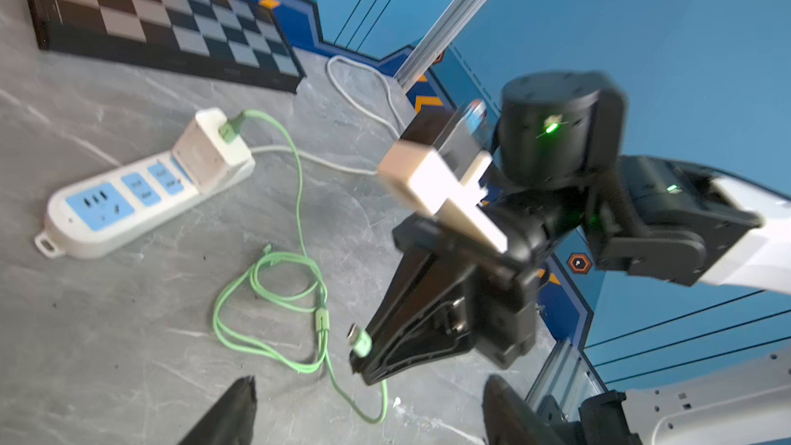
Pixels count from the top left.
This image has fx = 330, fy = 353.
- remaining fingertip advance to the power strip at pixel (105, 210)?
(A) 174 mm
(B) 90 mm
- (A)
- Left/right offset of the power strip with respect to the end effector?
(A) left 214 mm
(B) right 214 mm
- (A)
